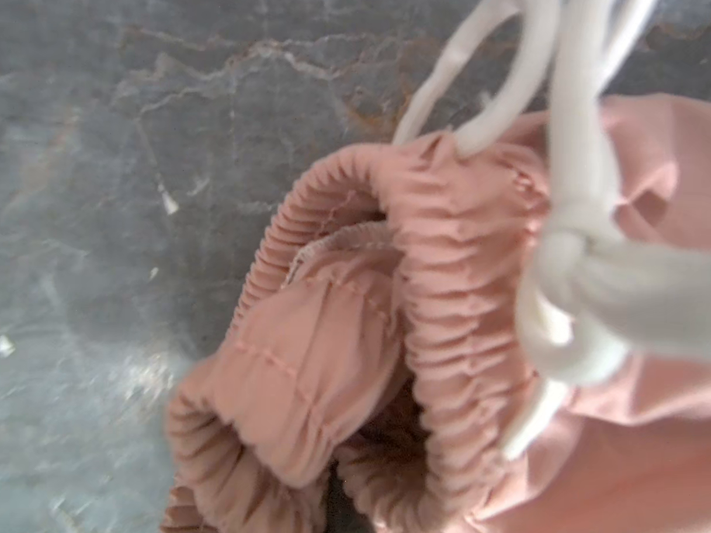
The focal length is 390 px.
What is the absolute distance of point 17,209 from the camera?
7.9 centimetres

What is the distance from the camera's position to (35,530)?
0.104 m

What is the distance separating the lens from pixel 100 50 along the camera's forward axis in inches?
2.93

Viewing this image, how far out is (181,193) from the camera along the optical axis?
87 mm

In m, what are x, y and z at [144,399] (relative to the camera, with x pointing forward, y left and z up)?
(0.100, 0.058, -0.034)

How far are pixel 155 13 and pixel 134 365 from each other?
78 millimetres

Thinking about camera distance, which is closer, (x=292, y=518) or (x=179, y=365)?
(x=292, y=518)

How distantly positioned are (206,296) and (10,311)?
0.151ft

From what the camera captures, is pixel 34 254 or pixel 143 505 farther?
pixel 143 505

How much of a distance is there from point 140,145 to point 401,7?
64 mm

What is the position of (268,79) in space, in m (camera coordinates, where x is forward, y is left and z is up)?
(0.085, 0.020, 0.039)

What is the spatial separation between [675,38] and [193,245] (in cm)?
12.9

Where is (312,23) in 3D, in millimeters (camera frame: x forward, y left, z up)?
(84, 10, 49)

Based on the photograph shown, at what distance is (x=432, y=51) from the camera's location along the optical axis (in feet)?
0.305

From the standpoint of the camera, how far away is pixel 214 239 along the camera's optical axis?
0.092 m

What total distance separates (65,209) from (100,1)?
0.041m

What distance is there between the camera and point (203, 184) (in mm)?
88

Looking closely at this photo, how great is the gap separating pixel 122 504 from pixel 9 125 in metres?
0.100

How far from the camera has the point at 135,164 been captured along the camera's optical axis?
8.3 centimetres

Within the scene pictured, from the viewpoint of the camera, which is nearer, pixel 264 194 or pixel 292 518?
pixel 292 518

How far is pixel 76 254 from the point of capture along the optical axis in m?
0.085
